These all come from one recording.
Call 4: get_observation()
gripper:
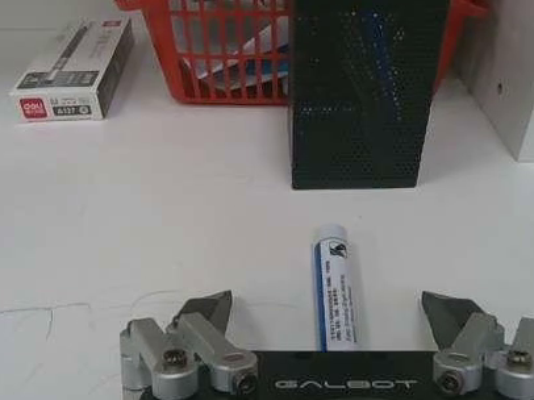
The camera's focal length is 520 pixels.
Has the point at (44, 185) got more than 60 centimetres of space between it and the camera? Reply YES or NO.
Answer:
NO
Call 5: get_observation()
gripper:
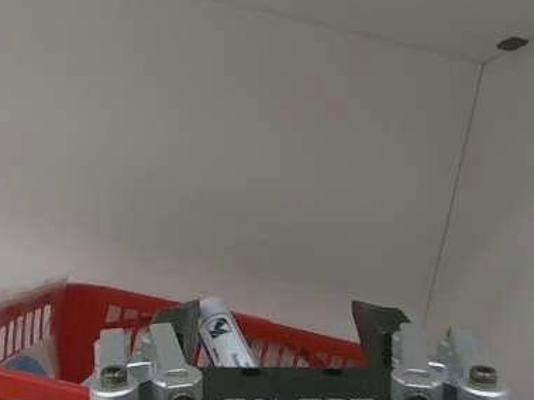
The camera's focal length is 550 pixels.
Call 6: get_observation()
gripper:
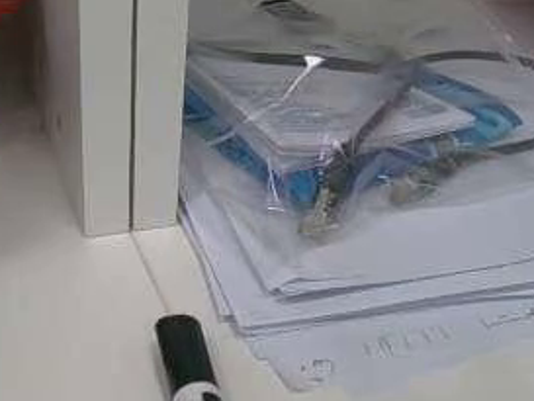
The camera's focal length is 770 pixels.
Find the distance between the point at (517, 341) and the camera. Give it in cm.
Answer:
28 centimetres
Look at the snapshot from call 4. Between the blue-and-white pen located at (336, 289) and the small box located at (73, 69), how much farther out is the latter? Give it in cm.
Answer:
16 centimetres
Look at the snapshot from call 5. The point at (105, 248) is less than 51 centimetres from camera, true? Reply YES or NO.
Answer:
YES
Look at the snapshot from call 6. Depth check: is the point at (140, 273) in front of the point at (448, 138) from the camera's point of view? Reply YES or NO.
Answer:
YES
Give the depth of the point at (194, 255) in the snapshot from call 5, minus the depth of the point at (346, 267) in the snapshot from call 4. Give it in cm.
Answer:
16 centimetres
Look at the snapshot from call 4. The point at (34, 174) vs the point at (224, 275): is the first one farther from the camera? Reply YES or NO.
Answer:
YES
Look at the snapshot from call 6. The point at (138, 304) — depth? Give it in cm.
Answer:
27 centimetres
